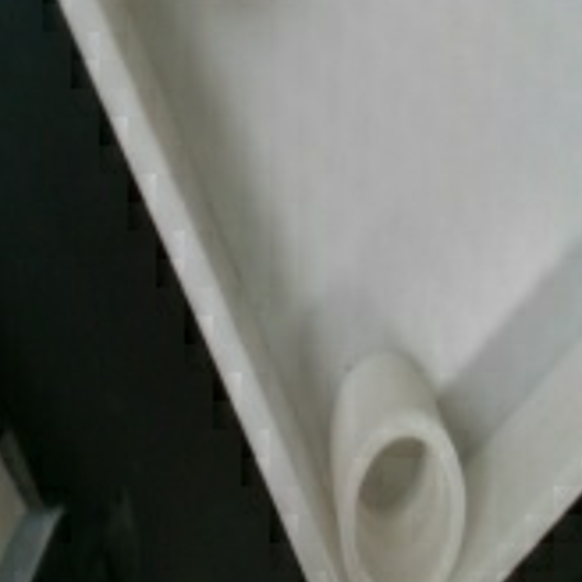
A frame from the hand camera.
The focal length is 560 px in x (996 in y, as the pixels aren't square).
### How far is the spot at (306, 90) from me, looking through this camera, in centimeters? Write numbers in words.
Fifteen centimetres.

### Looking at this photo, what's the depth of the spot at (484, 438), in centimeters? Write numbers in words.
Seventeen centimetres.

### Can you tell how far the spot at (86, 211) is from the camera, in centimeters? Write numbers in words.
Fifteen centimetres.

